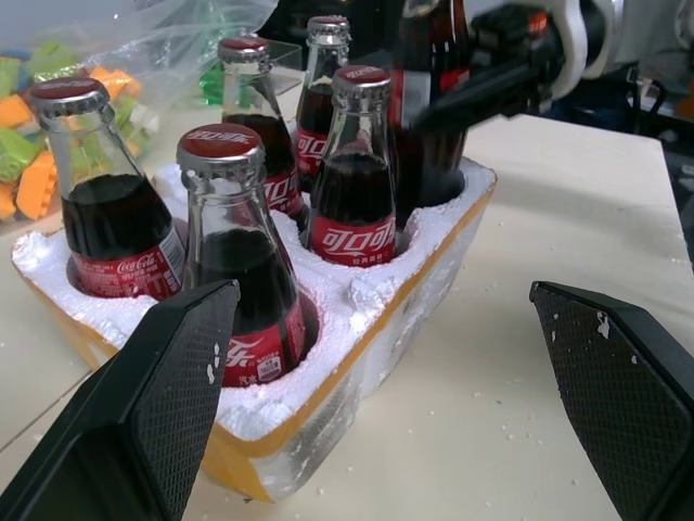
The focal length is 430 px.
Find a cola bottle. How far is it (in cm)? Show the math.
Position in the image: (352, 198)
Opposite edges: (351, 65), (351, 265)
Apparent size = 265 - 65 = 200 px
True size ~ 9.8 cm
Depth = focal length * true size / apparent size = 430 * 9.8 / 200 = 21.1 cm
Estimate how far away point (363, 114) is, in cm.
19.6
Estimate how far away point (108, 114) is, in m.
0.182
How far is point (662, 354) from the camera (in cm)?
6.5
